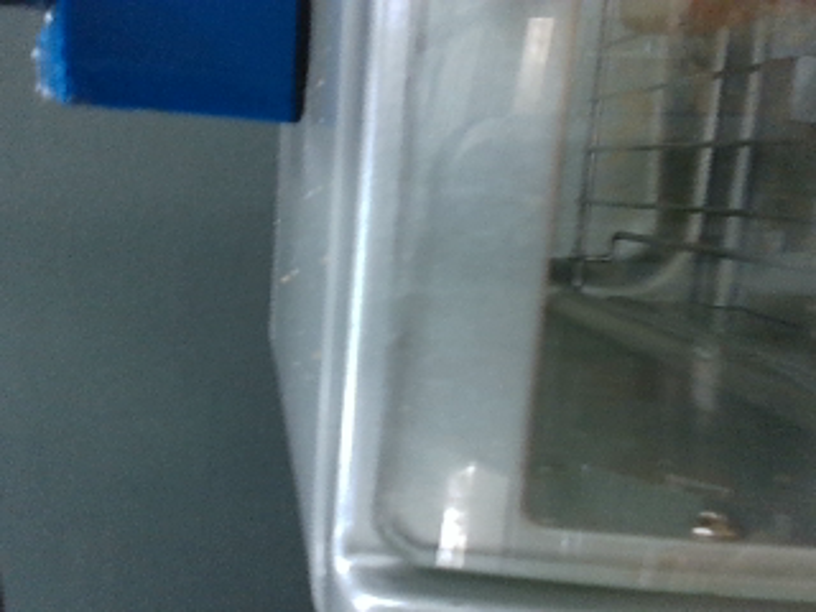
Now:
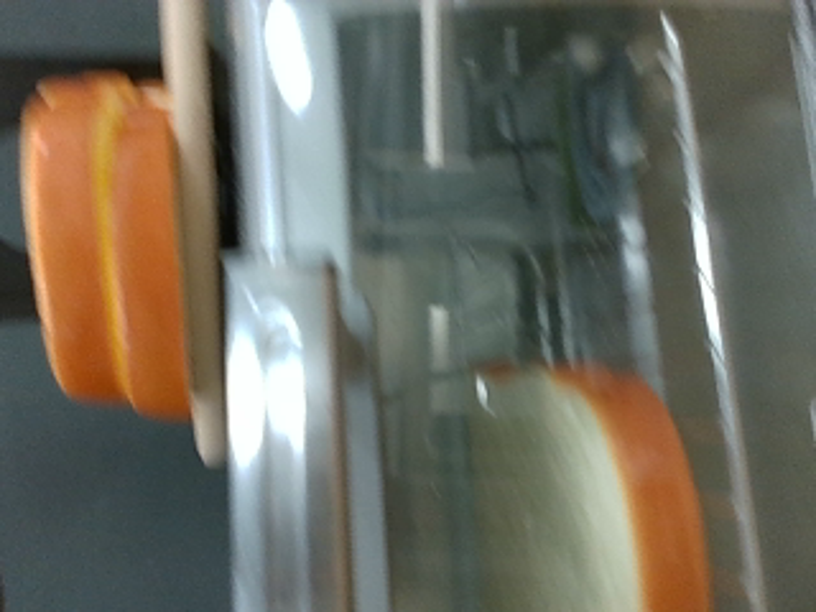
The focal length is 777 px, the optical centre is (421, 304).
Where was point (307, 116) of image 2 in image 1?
out of view
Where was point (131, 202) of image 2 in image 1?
out of view
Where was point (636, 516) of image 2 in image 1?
out of view
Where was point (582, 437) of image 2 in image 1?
out of view
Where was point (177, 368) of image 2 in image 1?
out of view
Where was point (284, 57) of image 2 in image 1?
out of view
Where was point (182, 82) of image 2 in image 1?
out of view
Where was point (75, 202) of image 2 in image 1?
out of view
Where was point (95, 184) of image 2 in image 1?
out of view
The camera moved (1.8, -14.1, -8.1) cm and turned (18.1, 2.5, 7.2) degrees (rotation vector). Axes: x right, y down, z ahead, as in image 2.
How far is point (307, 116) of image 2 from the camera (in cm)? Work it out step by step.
Match in image 1: out of view, so can't triangulate
Estimated depth ≈ 20.7 cm
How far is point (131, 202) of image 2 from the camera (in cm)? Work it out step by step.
Match in image 1: out of view, so can't triangulate
Estimated depth ≈ 24.2 cm
